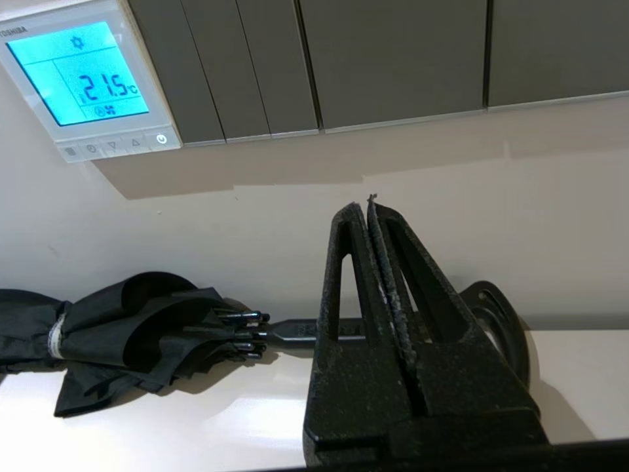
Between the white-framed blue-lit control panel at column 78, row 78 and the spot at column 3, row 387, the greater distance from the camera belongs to the spot at column 3, row 387.
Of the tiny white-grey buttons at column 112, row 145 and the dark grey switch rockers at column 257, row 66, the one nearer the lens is the dark grey switch rockers.
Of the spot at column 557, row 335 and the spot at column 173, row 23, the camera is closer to the spot at column 173, row 23.
